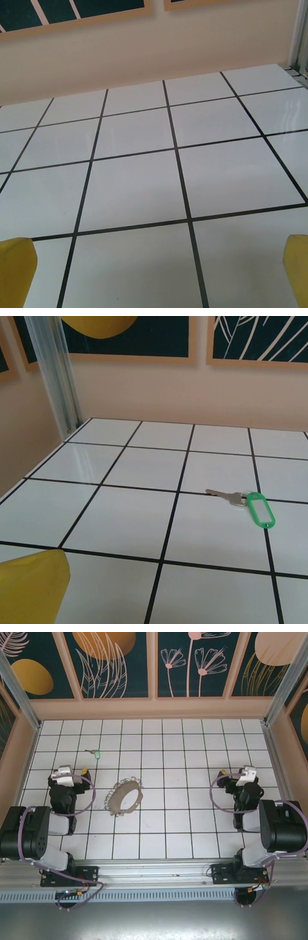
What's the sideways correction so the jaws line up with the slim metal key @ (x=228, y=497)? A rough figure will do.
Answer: right: 44mm
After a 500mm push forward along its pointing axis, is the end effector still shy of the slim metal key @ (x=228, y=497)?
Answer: nope
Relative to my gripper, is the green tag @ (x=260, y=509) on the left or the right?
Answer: right
